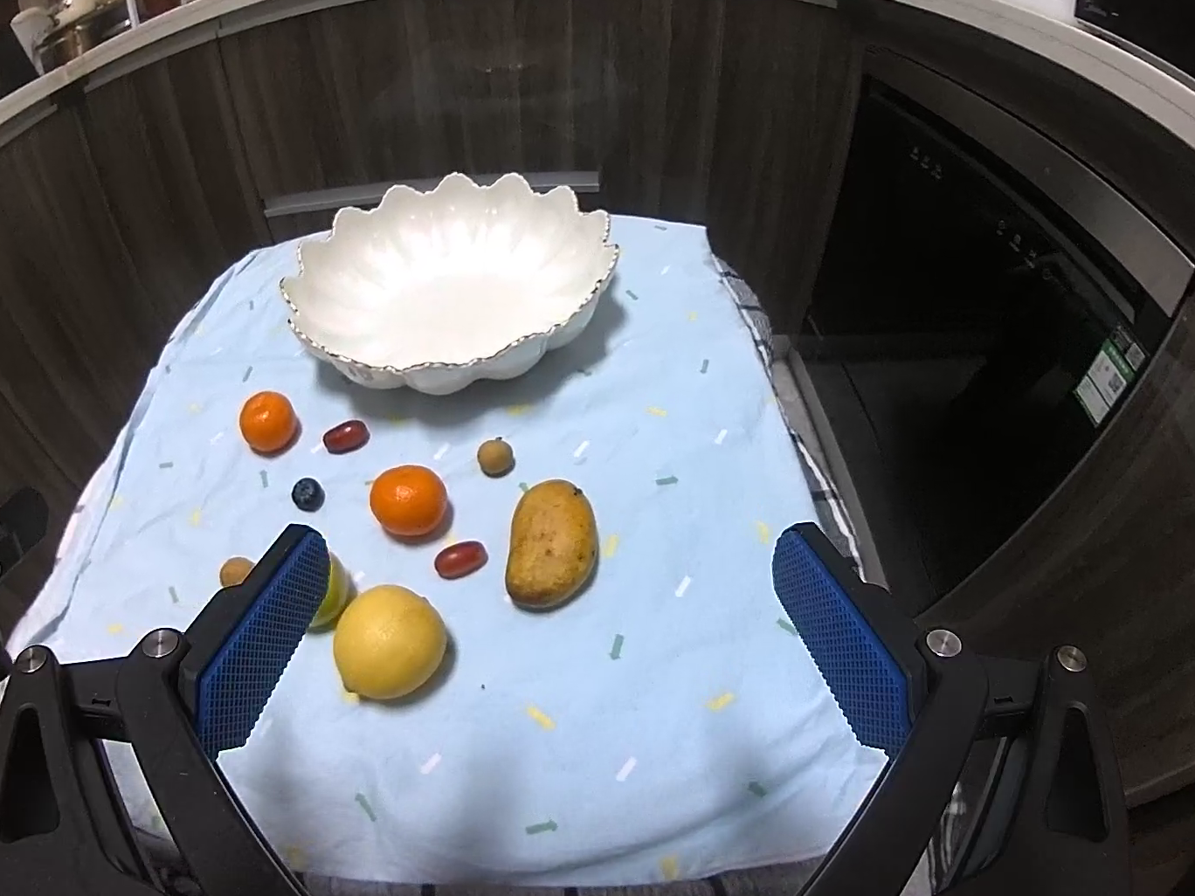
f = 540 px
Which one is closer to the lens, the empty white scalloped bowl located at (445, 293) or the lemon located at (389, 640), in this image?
the lemon
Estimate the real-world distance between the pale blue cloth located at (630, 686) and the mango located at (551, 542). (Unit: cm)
9.0cm
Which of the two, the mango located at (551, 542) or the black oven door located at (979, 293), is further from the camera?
the black oven door
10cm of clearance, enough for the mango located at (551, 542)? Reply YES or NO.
YES
